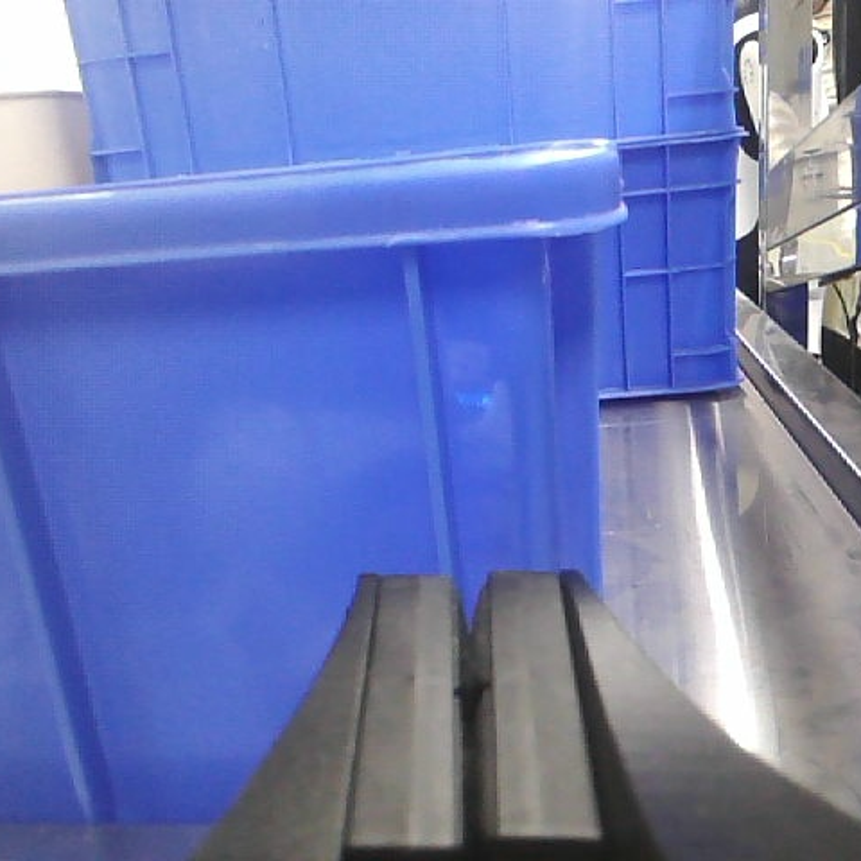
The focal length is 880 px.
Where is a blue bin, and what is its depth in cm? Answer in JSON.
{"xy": [200, 85], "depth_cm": 55.9}
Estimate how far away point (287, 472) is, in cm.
20.2
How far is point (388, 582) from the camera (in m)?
0.107
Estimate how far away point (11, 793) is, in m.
0.237
